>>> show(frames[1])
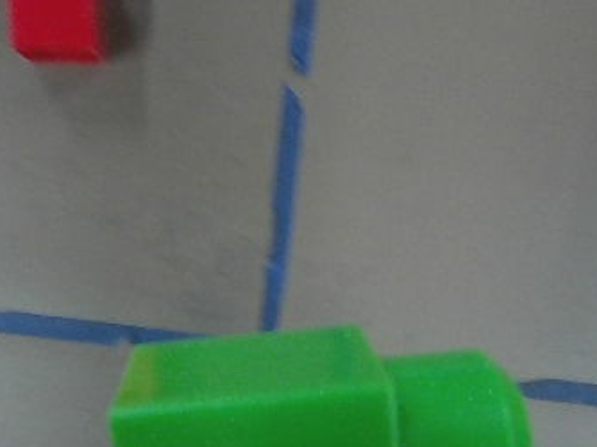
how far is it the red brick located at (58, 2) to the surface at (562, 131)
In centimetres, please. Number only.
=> 21.3
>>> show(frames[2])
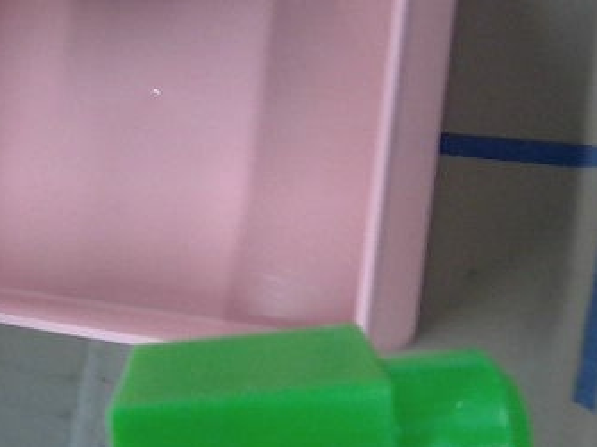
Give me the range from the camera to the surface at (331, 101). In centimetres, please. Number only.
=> 40.7
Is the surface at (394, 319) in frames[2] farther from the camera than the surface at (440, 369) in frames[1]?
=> Yes
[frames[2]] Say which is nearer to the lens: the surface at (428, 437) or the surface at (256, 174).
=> surface at (428, 437)
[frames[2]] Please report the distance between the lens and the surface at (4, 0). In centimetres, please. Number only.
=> 49.4
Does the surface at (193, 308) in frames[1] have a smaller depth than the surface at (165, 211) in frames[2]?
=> Yes
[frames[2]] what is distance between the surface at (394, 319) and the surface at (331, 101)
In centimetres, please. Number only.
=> 12.4
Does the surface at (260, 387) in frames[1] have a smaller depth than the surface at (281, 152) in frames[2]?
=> Yes
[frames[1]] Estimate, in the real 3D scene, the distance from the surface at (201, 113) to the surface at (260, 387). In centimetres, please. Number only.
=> 24.9
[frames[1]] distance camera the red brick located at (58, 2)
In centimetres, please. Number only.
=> 31.6
